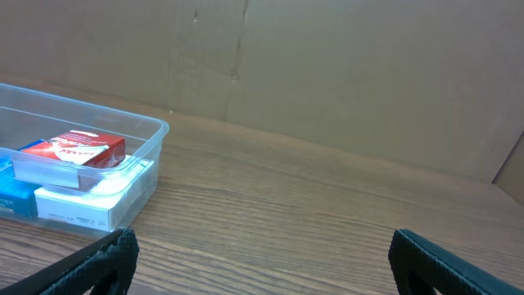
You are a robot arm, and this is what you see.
Q1. Which way is the container at pixel 41,115, left or right of the gripper jaws?
A1. left

Q2. What's the left-right separation from the fingertips to the white box at pixel 95,211 in cm? Round it.
A2. 17 left

Q3. Robot self-check: advance 7.1 cm in gripper direction; still short of the white box at pixel 95,211?
A3. Yes.

